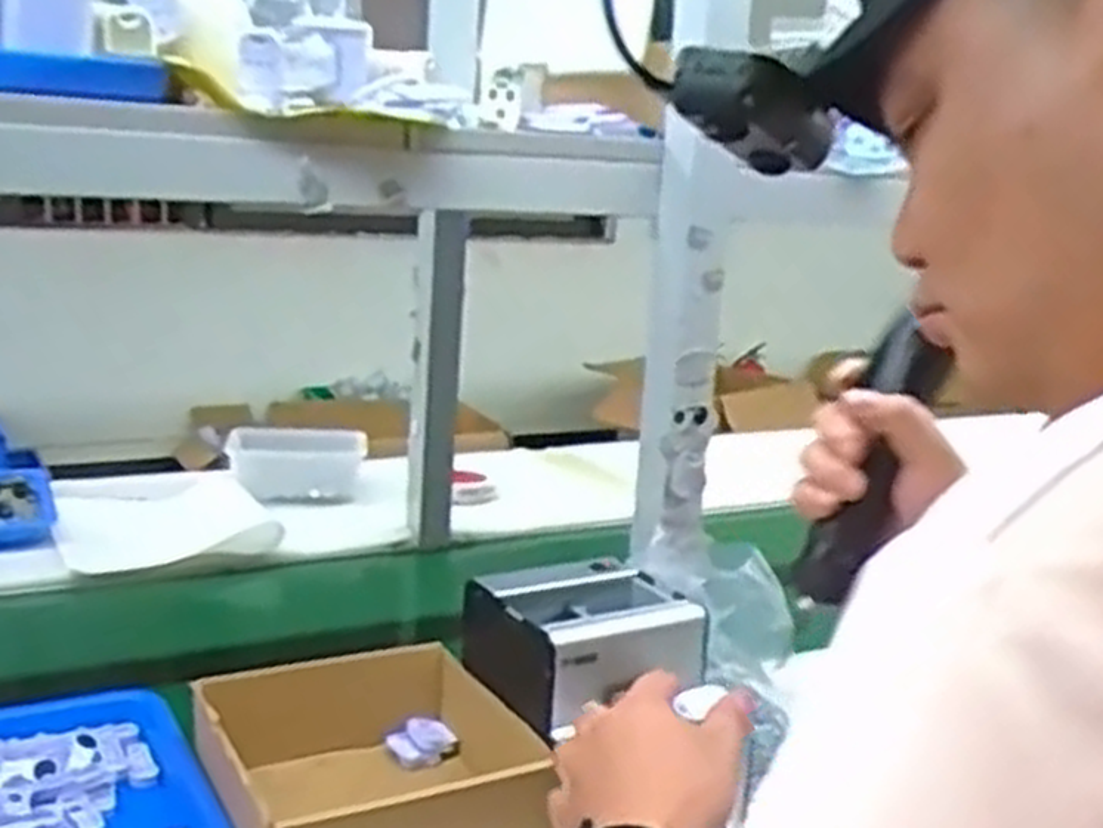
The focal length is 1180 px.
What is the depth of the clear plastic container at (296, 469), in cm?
148.6
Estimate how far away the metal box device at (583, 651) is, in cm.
83.5
